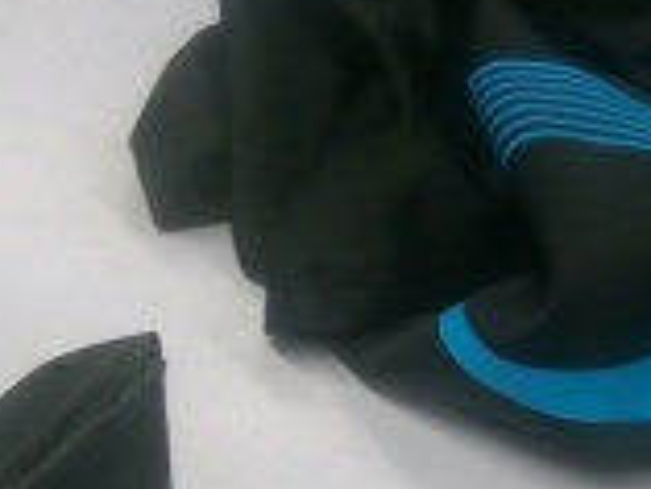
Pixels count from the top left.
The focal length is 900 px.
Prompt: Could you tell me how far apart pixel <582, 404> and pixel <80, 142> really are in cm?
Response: The distance from pixel <582, 404> to pixel <80, 142> is 18.6 cm.

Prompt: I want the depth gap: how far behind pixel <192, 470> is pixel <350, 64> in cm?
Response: Measured from the camera, pixel <350, 64> sits behind pixel <192, 470> by 3.8 cm.

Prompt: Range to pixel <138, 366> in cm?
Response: Along the camera's viewing axis, pixel <138, 366> is 8.7 cm out.

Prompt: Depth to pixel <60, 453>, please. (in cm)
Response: Relative to the camera, pixel <60, 453> sits at a depth of 7.3 cm.

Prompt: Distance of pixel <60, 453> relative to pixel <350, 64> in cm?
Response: The 3D distance between pixel <350, 64> and pixel <60, 453> comes to 16.8 cm.

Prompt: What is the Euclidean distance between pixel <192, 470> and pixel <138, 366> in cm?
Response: The actual distance between pixel <192, 470> and pixel <138, 366> is close to 10.9 cm.

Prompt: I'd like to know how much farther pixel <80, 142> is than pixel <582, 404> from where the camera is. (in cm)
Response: The difference in camera distance, pixel <80, 142> minus pixel <582, 404>, is 12.3 cm.

